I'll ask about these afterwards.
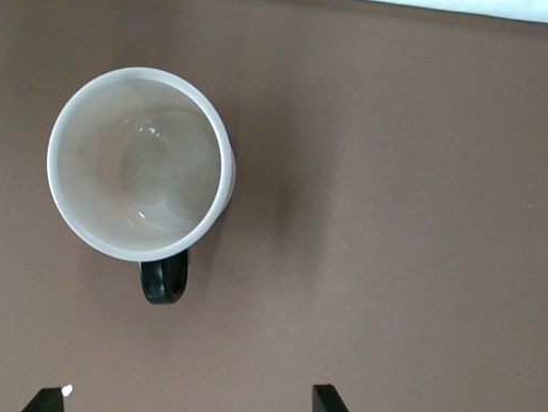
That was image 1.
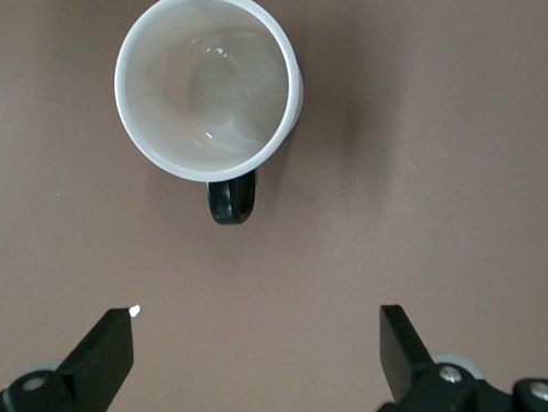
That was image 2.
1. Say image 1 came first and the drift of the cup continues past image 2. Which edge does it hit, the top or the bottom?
the top
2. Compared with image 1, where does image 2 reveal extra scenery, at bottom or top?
bottom
